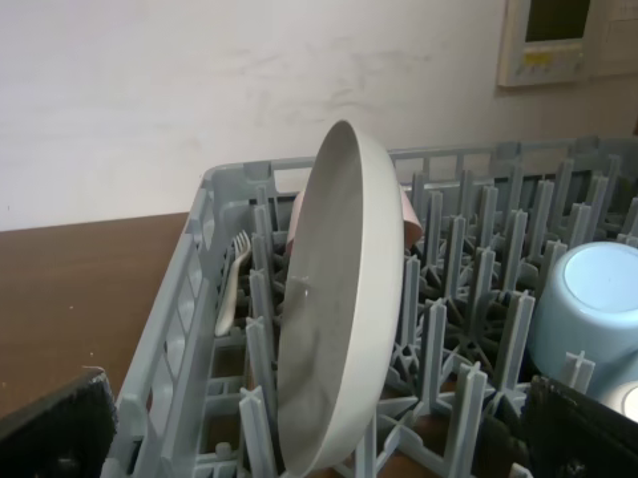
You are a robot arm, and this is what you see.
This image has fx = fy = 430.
Distance of point (561,21) from the lens in centimeters? No need to be exact.
Answer:
56 centimetres
Work out how far point (172,448) is from the camera's viewpoint. Report lengths in centimeters. No need to be exact.
Answer:
23 centimetres
Let me check the distance from point (16,134) to point (561,21). Report lengths in centimeters. No need to be exact.
Answer:
72 centimetres
How far off is point (173,118) from whoever took this picture in centimeters? No need to be exact.
Answer:
56 centimetres
What's the depth to point (422,292) in centimeters? No need to be exact.
Answer:
40 centimetres
What depth does the camera see point (364,202) at in centimeters? No need to be exact.
Answer:
16 centimetres
